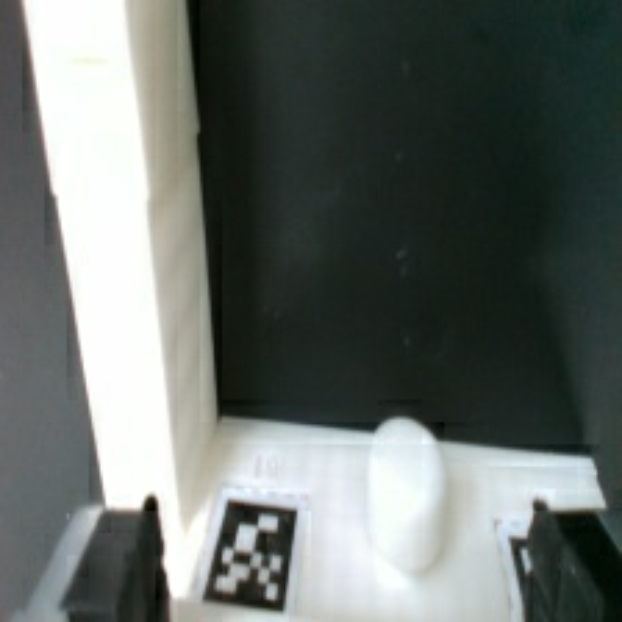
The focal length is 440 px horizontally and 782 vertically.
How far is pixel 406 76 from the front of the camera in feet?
0.35

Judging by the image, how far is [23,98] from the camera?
0.396 ft

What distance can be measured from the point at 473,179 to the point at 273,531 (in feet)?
0.24

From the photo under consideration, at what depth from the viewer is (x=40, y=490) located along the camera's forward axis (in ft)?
0.52

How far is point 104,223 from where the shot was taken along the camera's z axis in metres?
0.10

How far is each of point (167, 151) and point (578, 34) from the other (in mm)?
96

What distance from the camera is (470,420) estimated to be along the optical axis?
13.1 cm

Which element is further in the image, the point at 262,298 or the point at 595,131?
the point at 262,298

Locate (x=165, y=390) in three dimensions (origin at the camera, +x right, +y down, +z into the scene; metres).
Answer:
(-0.037, 0.012, 0.108)

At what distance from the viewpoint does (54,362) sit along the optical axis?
0.14 m

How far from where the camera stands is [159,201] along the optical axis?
101 mm

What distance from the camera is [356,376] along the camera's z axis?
0.13m

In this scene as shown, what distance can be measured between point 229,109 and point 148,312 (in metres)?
0.04

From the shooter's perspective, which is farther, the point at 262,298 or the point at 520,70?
the point at 262,298

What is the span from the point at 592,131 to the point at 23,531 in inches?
7.91

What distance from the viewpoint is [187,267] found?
11.6 cm

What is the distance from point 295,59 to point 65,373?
0.317 feet

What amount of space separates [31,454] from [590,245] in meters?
0.18

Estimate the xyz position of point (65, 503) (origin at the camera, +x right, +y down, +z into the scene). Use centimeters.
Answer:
(-9.1, 4.1, 16.0)

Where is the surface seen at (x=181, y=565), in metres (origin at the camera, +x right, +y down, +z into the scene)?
(-0.035, 0.038, 0.116)
